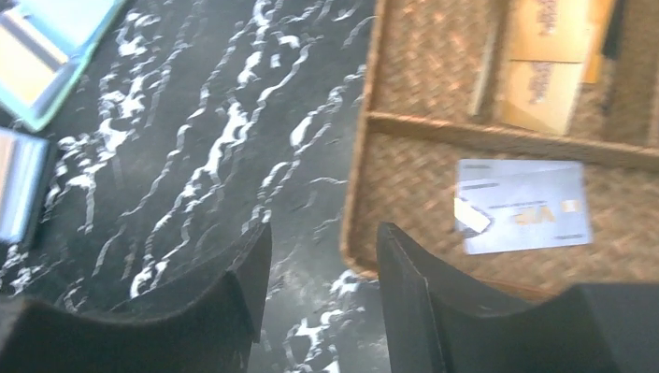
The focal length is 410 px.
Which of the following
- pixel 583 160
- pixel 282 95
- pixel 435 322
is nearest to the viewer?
pixel 435 322

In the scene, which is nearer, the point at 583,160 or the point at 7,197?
the point at 583,160

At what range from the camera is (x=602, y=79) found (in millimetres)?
286

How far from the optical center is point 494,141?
264 mm

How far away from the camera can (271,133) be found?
0.334 metres

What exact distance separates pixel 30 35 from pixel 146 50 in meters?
0.114

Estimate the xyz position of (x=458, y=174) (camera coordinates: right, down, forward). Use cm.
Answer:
(9.6, -0.9, 30.0)

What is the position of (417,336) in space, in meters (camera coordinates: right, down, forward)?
(0.018, 0.030, 0.082)

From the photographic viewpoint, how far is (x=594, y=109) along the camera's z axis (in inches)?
11.27

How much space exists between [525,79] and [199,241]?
11.28 inches

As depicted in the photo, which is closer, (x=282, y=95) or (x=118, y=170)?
(x=282, y=95)

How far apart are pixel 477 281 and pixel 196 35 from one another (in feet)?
1.116

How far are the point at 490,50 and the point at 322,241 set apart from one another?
0.194m

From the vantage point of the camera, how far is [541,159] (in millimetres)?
289

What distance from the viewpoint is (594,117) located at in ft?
0.939

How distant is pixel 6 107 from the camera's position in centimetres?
38.8

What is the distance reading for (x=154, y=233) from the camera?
1.152 feet

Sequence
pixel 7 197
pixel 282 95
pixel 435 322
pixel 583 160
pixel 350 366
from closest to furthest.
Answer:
1. pixel 435 322
2. pixel 583 160
3. pixel 350 366
4. pixel 282 95
5. pixel 7 197

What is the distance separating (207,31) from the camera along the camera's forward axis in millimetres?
350

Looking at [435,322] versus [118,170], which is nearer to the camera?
[435,322]

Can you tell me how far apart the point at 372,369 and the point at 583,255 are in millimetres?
174

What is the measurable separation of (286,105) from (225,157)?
68mm

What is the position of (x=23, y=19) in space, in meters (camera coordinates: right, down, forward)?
(-0.287, -0.157, 0.373)
